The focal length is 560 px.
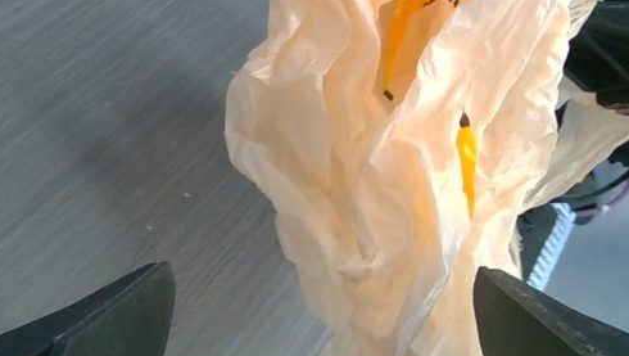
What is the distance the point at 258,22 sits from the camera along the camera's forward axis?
1.476ft

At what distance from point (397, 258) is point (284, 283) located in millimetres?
256

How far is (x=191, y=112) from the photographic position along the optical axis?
399 mm

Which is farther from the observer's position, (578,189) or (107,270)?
(578,189)

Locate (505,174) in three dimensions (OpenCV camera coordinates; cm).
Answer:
(6.2, -0.1, 17.9)

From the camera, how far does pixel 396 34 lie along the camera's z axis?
0.574 ft

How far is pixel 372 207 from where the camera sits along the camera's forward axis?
154 millimetres

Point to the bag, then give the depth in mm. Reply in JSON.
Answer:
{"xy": [390, 190], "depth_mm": 151}

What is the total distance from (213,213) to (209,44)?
130mm

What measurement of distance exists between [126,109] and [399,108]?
272 millimetres

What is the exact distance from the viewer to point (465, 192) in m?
0.159

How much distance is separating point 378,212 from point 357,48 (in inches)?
2.02

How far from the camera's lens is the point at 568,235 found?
22.73 inches

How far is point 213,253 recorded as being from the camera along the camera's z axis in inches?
14.91

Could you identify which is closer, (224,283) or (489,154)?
(489,154)

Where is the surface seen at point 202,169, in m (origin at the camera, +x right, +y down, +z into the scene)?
(-0.078, -0.006, 0.391)

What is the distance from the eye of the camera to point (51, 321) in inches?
3.88

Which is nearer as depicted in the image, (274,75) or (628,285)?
(274,75)
